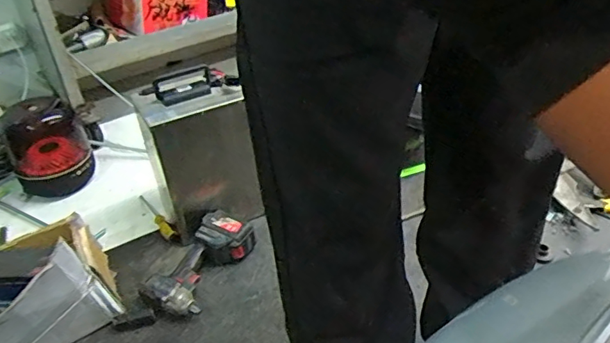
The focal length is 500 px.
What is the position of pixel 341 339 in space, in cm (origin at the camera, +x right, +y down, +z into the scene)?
(4.4, 20.1, 60.1)

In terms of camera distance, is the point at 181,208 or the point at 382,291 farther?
the point at 181,208

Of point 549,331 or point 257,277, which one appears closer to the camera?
point 549,331

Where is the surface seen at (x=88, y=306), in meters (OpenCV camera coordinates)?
(-0.399, 0.249, 0.927)

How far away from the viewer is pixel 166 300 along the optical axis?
0.97 m

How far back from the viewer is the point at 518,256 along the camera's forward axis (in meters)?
0.71

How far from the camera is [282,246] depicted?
570 mm

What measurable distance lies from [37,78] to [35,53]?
95 mm

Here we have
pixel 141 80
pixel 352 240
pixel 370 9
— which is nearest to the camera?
pixel 370 9

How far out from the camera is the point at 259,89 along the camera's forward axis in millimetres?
485

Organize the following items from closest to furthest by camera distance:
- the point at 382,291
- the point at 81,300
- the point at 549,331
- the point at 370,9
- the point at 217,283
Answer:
1. the point at 549,331
2. the point at 370,9
3. the point at 382,291
4. the point at 81,300
5. the point at 217,283

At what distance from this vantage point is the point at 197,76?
1086 mm

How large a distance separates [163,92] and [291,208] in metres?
0.62

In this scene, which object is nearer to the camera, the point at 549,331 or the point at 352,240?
the point at 549,331

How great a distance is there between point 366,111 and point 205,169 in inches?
26.46

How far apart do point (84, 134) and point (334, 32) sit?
3.807ft

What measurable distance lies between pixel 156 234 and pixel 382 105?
2.749ft

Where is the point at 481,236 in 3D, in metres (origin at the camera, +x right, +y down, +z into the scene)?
(0.233, 0.086, 0.664)

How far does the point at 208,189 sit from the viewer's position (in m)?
1.11

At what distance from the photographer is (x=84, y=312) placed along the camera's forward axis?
931 mm

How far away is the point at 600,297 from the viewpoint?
0.695 ft

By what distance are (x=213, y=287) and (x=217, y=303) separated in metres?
0.04

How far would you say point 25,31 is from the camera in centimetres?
148.1
